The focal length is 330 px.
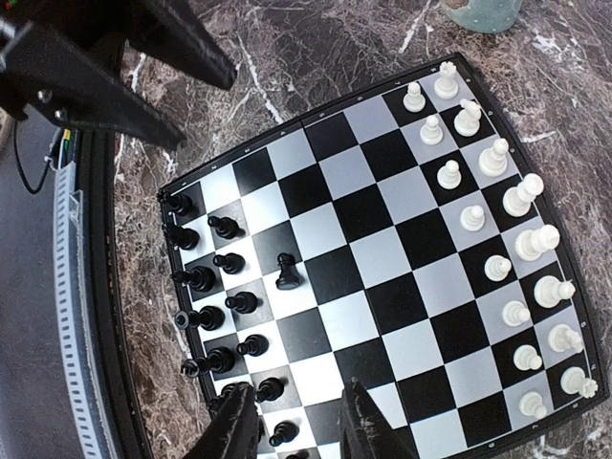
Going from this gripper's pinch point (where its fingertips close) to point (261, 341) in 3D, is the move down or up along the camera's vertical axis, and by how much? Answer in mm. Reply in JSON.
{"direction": "down", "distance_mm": 24}

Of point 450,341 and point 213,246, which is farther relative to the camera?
point 213,246

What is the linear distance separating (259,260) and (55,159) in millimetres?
384

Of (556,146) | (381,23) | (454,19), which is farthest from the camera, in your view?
(381,23)

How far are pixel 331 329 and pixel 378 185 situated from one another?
0.326 feet

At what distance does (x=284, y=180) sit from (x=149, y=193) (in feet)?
0.496

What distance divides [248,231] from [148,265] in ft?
0.385

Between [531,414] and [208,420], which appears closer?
[531,414]

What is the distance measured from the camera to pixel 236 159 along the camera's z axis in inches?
10.04

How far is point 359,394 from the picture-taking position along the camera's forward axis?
81 mm

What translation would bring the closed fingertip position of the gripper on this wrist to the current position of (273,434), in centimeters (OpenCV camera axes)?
(-1.6, 8.3, 9.4)

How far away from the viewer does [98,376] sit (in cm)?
28.2

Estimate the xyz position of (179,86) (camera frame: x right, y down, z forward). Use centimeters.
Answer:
(-13.0, -15.8, 32.2)

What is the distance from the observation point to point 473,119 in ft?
0.588

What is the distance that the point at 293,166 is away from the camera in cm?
23.7

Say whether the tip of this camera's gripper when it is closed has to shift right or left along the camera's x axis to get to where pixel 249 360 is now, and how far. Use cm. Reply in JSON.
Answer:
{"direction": "left", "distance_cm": 3.4}

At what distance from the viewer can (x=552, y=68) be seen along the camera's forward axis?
0.649 feet

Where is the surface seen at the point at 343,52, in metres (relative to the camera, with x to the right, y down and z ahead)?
(0.042, -0.160, 0.263)

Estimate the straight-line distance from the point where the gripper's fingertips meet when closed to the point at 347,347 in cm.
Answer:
11.2

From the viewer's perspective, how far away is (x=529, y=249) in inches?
6.44

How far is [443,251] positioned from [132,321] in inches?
10.82

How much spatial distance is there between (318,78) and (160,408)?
0.329 metres

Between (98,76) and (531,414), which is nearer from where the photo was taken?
(98,76)

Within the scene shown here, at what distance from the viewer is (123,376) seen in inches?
10.73

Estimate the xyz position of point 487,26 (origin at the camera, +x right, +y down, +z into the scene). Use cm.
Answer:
(16.4, -17.6, 21.3)

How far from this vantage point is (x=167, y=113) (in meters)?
0.318

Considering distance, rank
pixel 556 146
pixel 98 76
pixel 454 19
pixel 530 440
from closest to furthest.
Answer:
1. pixel 98 76
2. pixel 530 440
3. pixel 556 146
4. pixel 454 19
